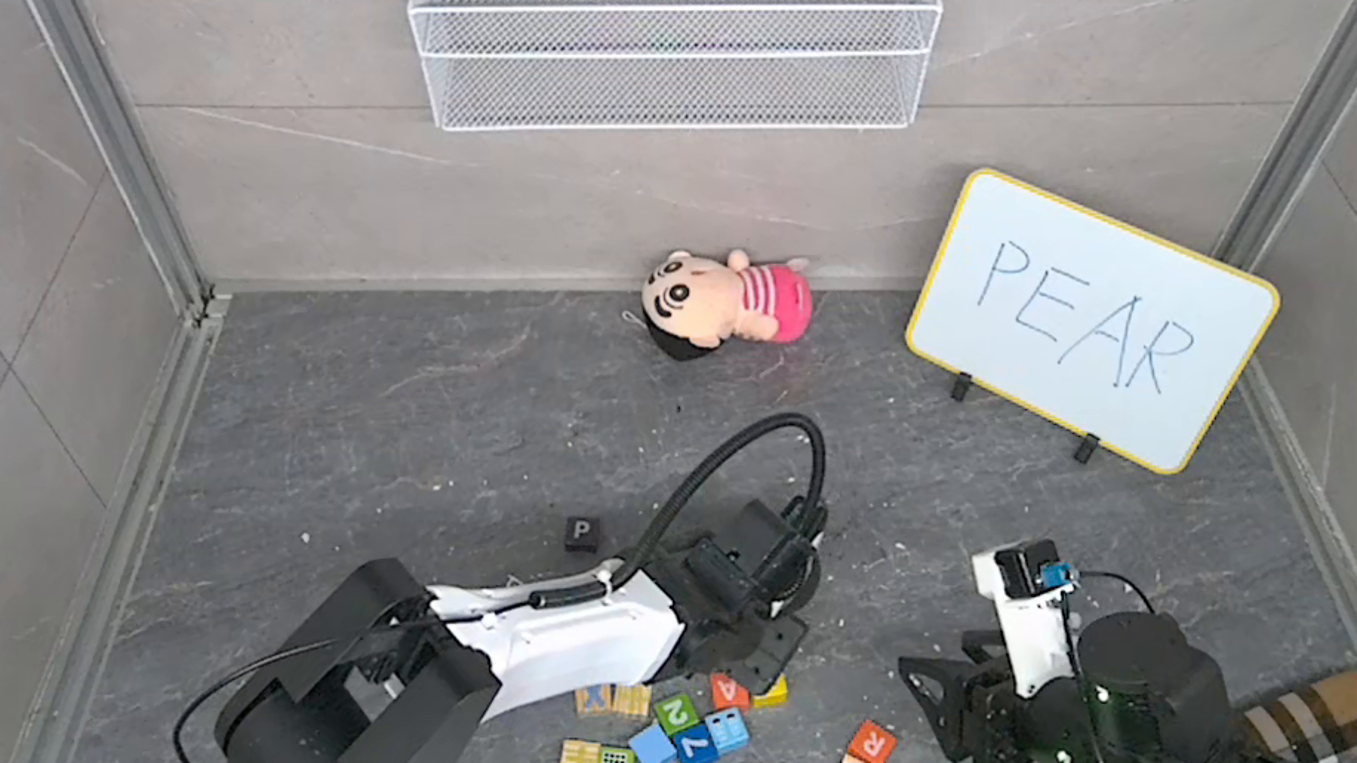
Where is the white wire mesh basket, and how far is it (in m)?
(815, 45), 0.955 m
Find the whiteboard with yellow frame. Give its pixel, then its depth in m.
(1135, 340), 1.025 m
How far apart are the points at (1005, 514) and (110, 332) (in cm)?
92.0
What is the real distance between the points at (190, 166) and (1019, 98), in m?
0.860
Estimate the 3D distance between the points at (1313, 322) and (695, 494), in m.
0.796
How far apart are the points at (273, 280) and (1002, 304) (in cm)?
81.7
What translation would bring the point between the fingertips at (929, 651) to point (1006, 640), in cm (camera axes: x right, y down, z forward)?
2.5, -3.0, -9.5
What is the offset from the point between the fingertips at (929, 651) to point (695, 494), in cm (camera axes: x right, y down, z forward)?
-17.2, -12.2, -7.8
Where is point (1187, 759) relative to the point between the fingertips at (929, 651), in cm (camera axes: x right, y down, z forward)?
8.4, 0.4, -21.0
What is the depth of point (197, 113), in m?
1.093
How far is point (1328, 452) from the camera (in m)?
1.115
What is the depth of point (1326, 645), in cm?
95.9
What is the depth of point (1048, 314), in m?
1.067
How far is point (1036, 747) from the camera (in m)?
0.671
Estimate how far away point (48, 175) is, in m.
1.012
